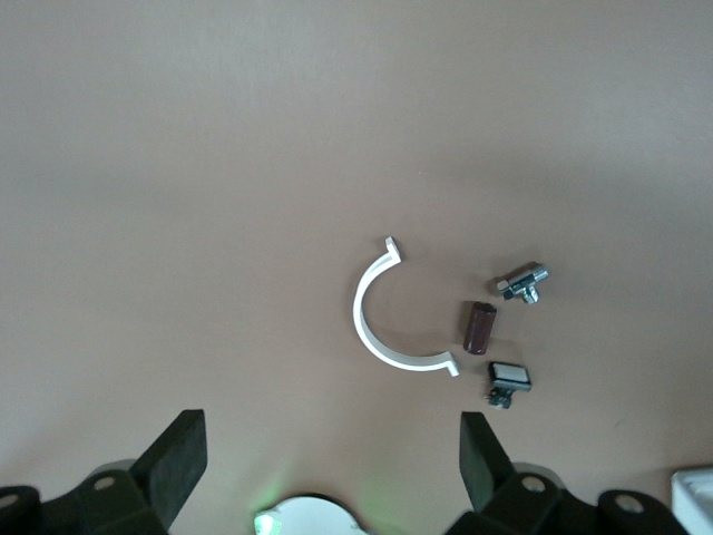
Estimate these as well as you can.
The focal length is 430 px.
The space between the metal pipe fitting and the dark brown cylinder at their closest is 2 cm.
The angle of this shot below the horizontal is 68°.
